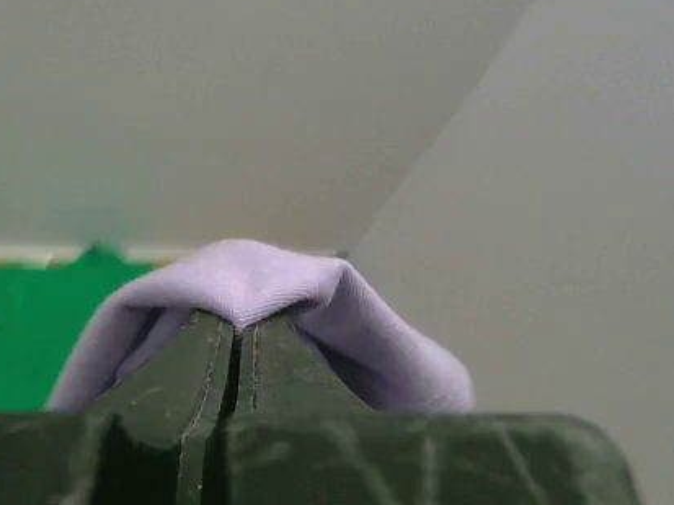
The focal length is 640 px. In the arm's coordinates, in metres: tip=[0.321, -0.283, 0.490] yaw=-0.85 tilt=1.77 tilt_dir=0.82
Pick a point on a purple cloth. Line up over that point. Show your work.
Purple cloth: at (271, 288)
Where the gripper would land: (247, 296)
Error right in the picture ≈ -0.003 m
Error up in the picture ≈ -0.015 m
Picture right, in the arm's axes = (cos(yaw), sin(yaw)) = (cos(-0.85), sin(-0.85)) = (0.660, -0.751)
Picture up, in the arm's axes = (-sin(yaw), cos(yaw)) = (0.751, 0.660)
Move = error right · picture right + error up · picture up = -0.003 · (0.660, -0.751) + (-0.015) · (0.751, 0.660) = (-0.013, -0.008) m
New position = tip + move = (0.321, -0.283) + (-0.013, -0.008) = (0.308, -0.291) m
Distance to move = √((-0.013)² + (-0.008)²) = 0.015 m
Already lined up (within 0.02 m)? 0.015 < 0.02, so yes
